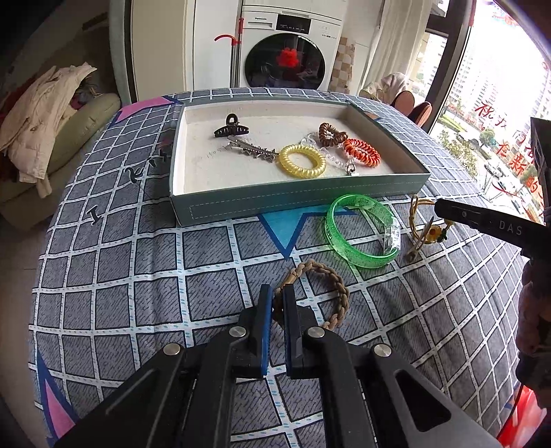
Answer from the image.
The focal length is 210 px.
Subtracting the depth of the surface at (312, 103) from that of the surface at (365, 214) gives -10.8 centimetres.
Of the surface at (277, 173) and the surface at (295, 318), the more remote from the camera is the surface at (277, 173).
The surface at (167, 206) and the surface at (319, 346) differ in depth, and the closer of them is the surface at (319, 346).
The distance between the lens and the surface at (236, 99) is 27.0 centimetres.
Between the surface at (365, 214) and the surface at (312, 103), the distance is 23.1 centimetres.
